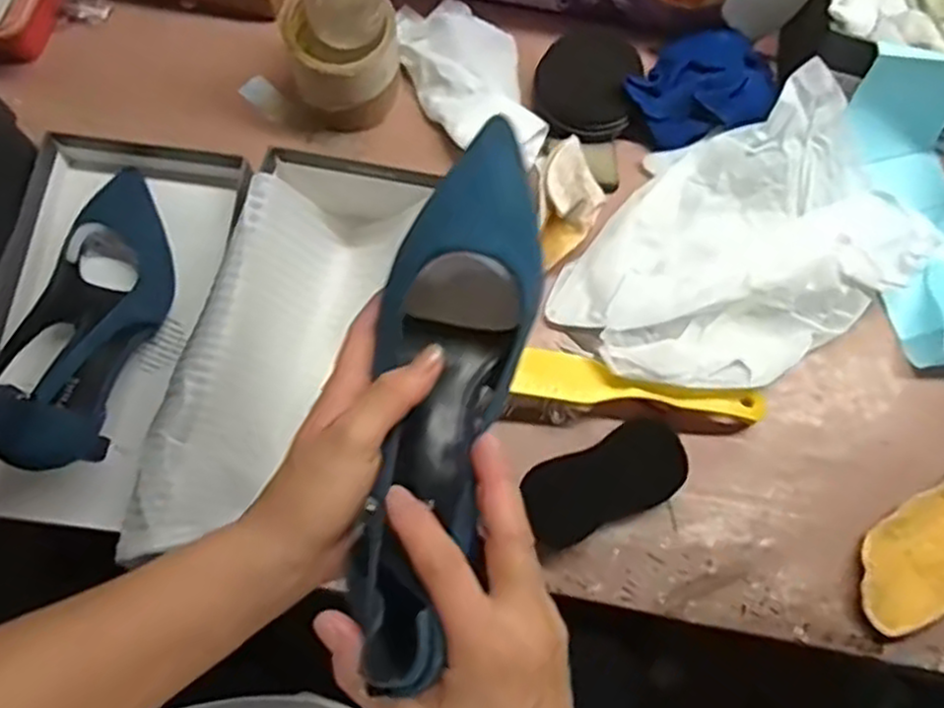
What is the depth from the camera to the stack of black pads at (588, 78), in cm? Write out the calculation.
Edges: (588, 26), (588, 144)
True span across the view ≈ 9.7 cm
Apparent span = 144 − 26 = 118 px
Focal length ≈ 760 px
Depth = focal length × true span / apparent span = 760 × 9.7 / 118 = 62.5 cm
